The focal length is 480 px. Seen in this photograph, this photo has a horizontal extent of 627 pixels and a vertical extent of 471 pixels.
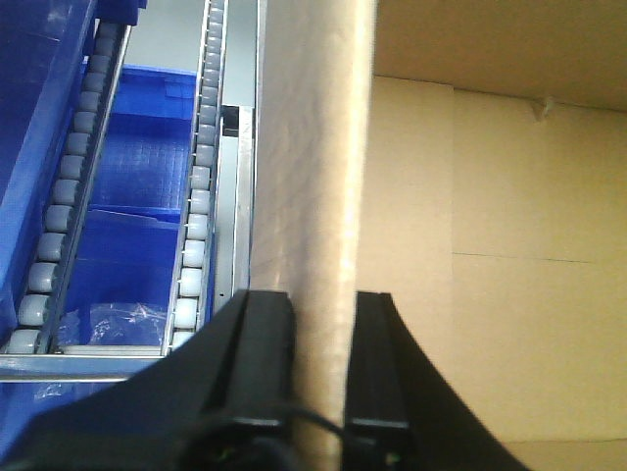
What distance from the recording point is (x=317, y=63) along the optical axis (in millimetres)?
105

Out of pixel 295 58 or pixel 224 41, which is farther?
pixel 224 41

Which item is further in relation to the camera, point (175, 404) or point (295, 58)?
point (295, 58)

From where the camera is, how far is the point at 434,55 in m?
0.324

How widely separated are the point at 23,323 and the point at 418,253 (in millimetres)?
386

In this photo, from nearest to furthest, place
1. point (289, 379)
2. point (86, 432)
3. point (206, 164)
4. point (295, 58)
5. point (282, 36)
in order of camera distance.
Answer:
1. point (86, 432)
2. point (289, 379)
3. point (295, 58)
4. point (282, 36)
5. point (206, 164)

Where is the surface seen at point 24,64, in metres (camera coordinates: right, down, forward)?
(-0.338, -0.181, 0.592)

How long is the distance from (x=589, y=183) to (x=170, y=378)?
1.332ft

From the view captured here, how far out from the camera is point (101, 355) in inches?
19.64

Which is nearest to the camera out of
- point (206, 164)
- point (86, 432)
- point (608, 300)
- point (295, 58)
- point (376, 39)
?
point (86, 432)

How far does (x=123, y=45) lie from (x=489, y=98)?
563 mm

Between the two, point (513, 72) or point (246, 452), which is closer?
point (246, 452)

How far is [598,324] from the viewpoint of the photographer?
0.372m

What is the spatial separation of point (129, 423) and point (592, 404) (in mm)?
392

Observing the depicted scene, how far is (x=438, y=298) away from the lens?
34.5 cm

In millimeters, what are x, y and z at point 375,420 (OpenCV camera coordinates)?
(11, 32, 74)

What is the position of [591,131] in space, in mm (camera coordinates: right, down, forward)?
(238, -66, 398)

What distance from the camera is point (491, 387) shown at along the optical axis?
1.125ft

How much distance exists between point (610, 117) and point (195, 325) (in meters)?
0.432

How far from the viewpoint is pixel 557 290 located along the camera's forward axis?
1.215 ft

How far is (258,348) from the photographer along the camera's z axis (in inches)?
3.66

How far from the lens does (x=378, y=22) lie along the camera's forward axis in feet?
0.969

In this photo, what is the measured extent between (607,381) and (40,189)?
1.675ft
